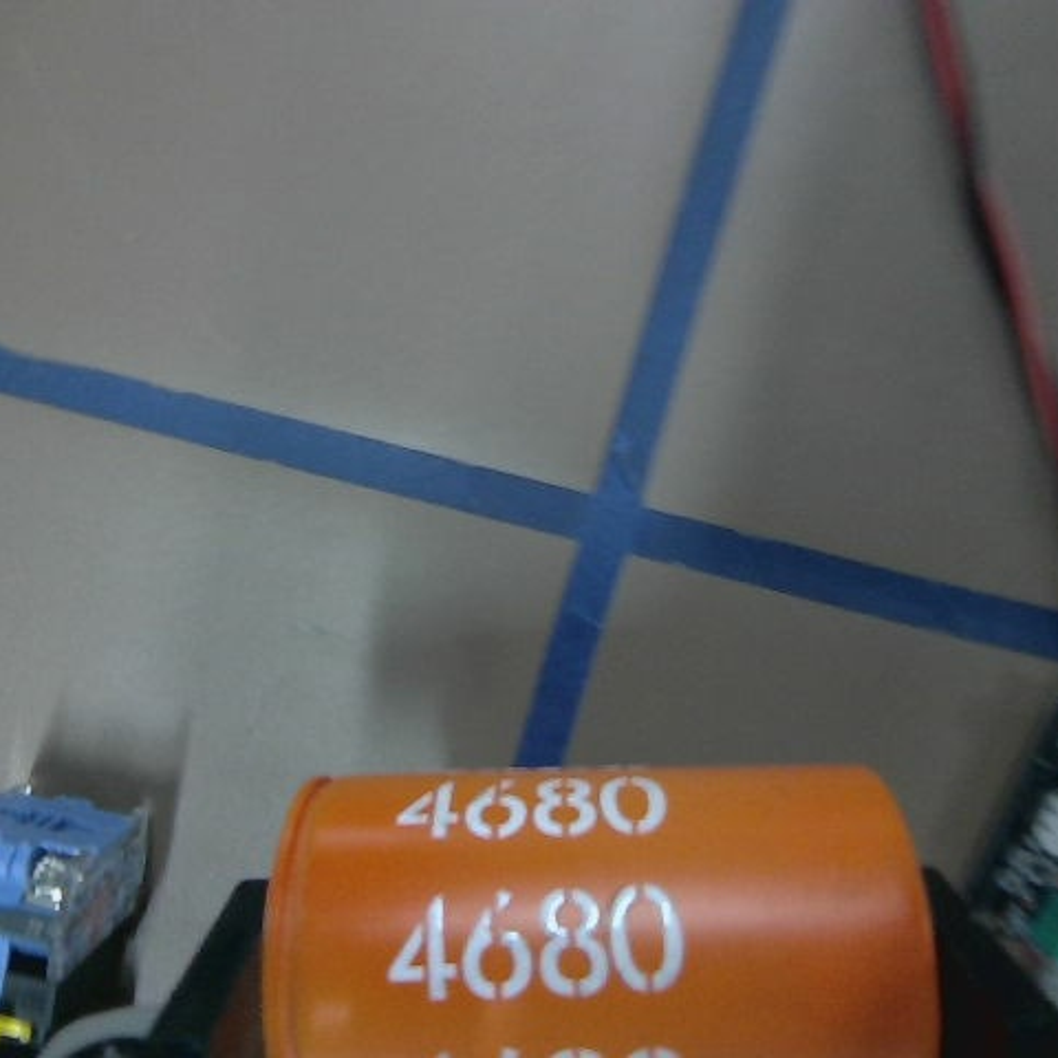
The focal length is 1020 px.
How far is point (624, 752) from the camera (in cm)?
21.2
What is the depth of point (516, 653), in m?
0.212
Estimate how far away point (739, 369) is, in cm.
20.5
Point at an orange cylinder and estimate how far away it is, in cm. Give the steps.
Position in the image: (616, 913)
Opposite edges: (267, 912), (926, 912)
Apparent size = 926 - 267 = 659 px
Physical size: about 7.3 cm
Distance = focal length * physical size / apparent size = 1020 * 7.3 / 659 = 11.3 cm
